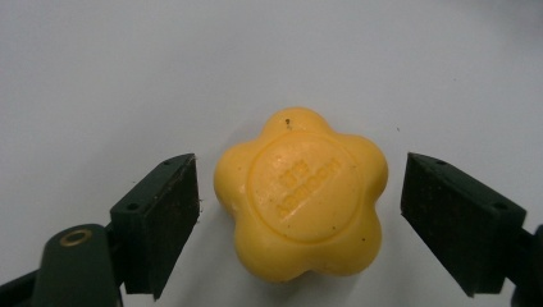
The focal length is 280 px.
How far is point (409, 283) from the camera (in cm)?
11.3
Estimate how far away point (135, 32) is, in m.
0.161
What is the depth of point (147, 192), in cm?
7.2
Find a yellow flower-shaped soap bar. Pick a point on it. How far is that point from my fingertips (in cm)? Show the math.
Where the fingertips would meet: at (296, 169), depth: about 11.2 cm
Yellow flower-shaped soap bar: at (300, 178), depth: about 9.2 cm
Forward = object depth - fingertip depth = 9.2 - 11.2 = -2.0 cm
Right of the fingertips: about -0.1 cm
Down from the fingertips: about 0.2 cm
Distance = sqrt(forward^2 + right^2 + down^2) = sqrt((-2.0)^2 + (-0.1)^2 + 0.2^2) = 2.0 cm
